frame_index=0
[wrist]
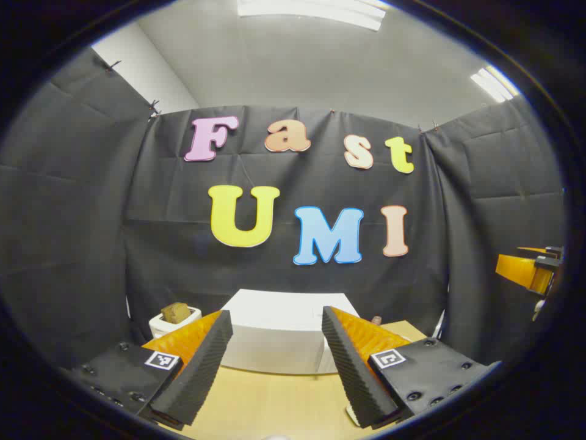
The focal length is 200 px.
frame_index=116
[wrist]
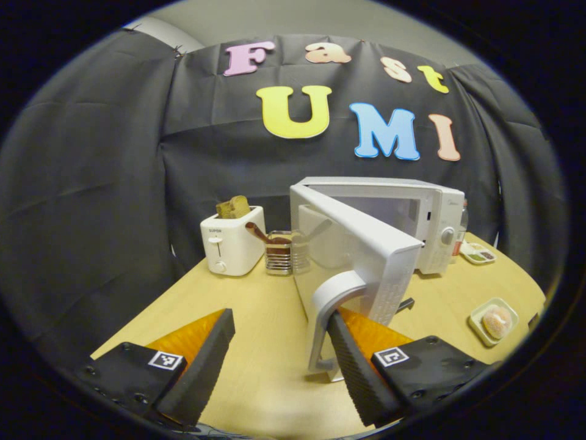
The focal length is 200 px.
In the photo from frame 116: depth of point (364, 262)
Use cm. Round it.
13 cm
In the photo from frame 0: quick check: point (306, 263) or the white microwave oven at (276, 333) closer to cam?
The white microwave oven at (276, 333)
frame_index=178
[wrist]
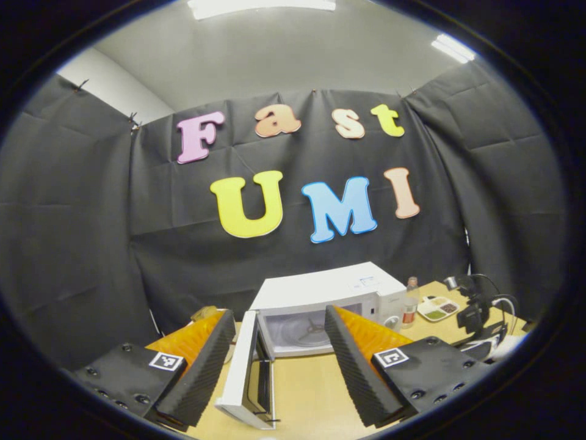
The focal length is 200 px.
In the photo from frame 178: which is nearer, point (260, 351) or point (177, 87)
Point (260, 351)
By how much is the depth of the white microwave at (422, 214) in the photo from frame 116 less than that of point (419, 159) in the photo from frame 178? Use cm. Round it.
61 cm
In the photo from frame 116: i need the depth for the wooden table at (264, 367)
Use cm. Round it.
22 cm
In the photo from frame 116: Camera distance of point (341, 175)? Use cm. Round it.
81 cm
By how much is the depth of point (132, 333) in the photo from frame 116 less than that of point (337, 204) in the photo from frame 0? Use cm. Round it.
76 cm
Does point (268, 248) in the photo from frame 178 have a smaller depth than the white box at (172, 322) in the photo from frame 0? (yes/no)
No
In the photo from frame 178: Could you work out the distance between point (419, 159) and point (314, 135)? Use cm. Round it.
71 cm
